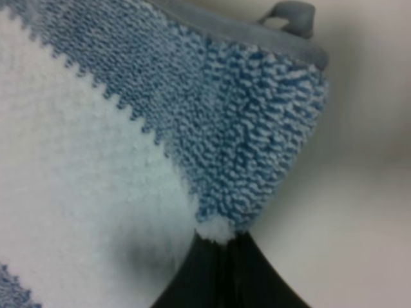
From the look of it, the point at (340, 31) is 0.23 meters from the camera.
Seen from the camera, of the point at (391, 276) and the point at (359, 164) the further one is the point at (391, 276).
The range from the camera to the point at (349, 128) is 0.26 meters.
The distance separating the point at (389, 99) and the point at (362, 211) is roughly 0.08 meters.
From the look of it, the point at (389, 99) is 0.25 meters from the camera.
Between the point at (353, 122) and the point at (359, 164), the distance is 0.03 meters.
The point at (353, 122) has a depth from the camera of 0.25 meters.
